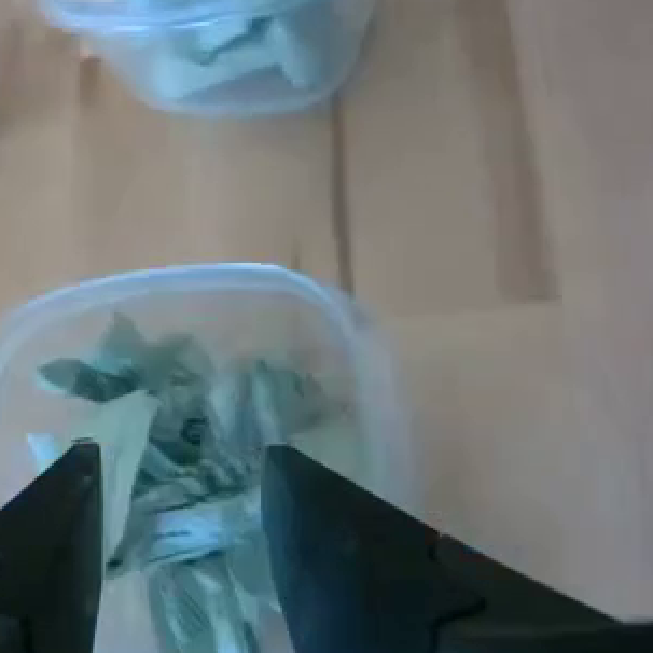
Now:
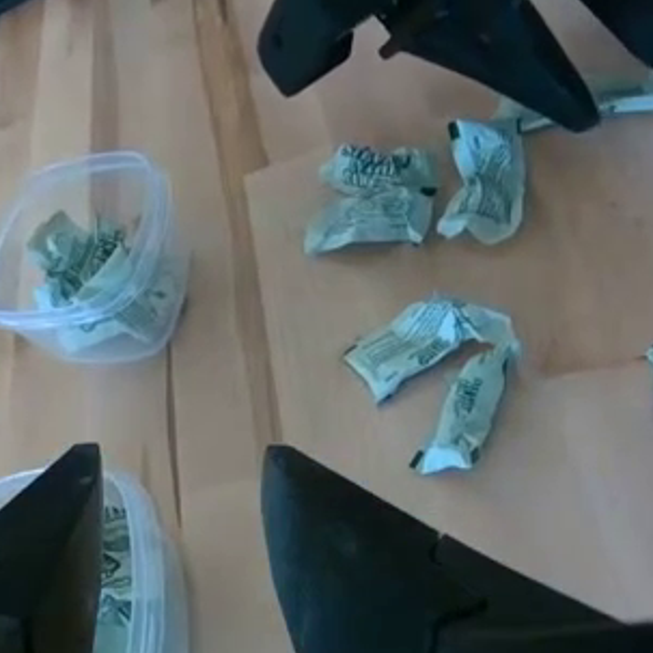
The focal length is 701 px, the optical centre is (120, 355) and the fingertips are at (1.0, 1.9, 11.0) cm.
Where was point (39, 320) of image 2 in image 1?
[129, 18]
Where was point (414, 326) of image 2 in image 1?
out of view
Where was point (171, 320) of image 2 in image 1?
[345, 56]
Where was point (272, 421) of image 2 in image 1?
[528, 214]
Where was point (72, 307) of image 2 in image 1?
out of view
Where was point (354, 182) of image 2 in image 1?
out of view
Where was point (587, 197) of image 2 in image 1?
out of view
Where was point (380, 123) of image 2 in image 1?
out of view
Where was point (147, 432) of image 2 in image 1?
[299, 220]
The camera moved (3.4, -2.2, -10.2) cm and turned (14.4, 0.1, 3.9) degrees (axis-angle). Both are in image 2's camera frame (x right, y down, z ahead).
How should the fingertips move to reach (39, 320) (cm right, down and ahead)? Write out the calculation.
Match in image 1: (129, 18)
Lens distortion: small
Corrected for the turn = (129, 18) rotated by (-14.4, -0.1, -3.9) degrees = (112, 215)
Shift in y = 215 - 320 = -105 px
Pixels from centre = 215 - 355 = -140 px
Depth = (focal length · move down - pixels from centre · move ahead) / shift = (701 · (-2.2) - (-140) · (-10.2)) / (-105) = (-1542.2 - 1428) / (-105) = -2970.2 / (-105) = 28.3 cm
Right of the camera = (x - centre x) · depth / focal length = (39 - 120) · 28.3 / 701 = -3.3 cm
Down from the camera = (y - centre y) · depth / focal length = (320 - 355) · 28.3 / 701 = -1.4 cm
From the fingertips = (right, down, depth) - fingertips = (-3.3, -1.4, 28.3) - (1.0, 1.9, 11.0) = (-4.3, -3.3, 17.3) cm
If I closed now, would that point be between the fingertips? no
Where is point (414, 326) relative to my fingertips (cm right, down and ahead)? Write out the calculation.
Match in image 1: out of view, so can't triangulate
Depth ≈ 24.5 cm
Right of the camera = (x - centre x) · depth / focal length = (414 - 120) · 24.5 / 701 = 10.3 cm
Down from the camera = (y - centre y) · depth / focal length = (326 - 355) · 24.5 / 701 = -1.0 cm
From the fingertips = (right, down, depth) - fingertips = (10.3, -1.0, 24.5) - (1.0, 1.9, 11.0) = (9.3, -2.9, 13.5) cm
If I closed now, would that point be between the fingertips? no
